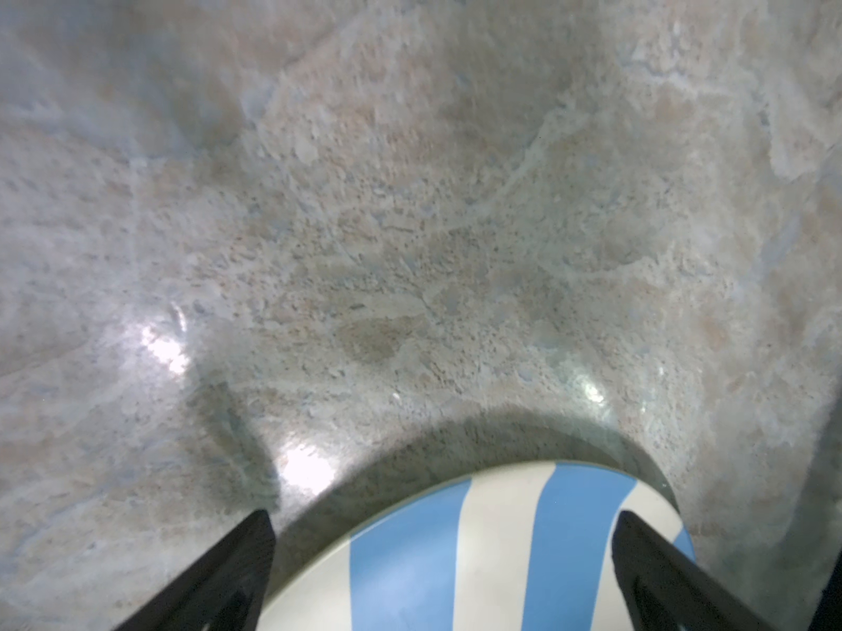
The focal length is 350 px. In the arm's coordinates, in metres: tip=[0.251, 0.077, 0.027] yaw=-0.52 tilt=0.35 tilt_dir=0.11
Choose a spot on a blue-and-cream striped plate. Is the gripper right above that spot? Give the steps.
Blue-and-cream striped plate: at (489, 555)
Spot straight below the gripper: (428, 480)
Gap right in the picture: about 0.022 m
Gap up in the picture: about -0.034 m
Picture right, in the arm's axes = (cos(yaw), sin(yaw)) = (cos(-0.52), sin(-0.52)) = (0.868, -0.497)
Picture up, in the arm's axes = (-sin(yaw), cos(yaw)) = (0.497, 0.868)
Move = gap right * picture right + gap up * picture up = 0.022 * (0.868, -0.497) + (-0.034) * (0.497, 0.868) = (0.002, -0.040) m
Goal = tip + move = (0.251, 0.077) + (0.002, -0.040) = (0.253, 0.037) m
Length of the move = sqrt(0.002^2 + (-0.040)^2) = 0.040 m
Lined up (within 0.02 m)? 0.040 >= 0.02, so no
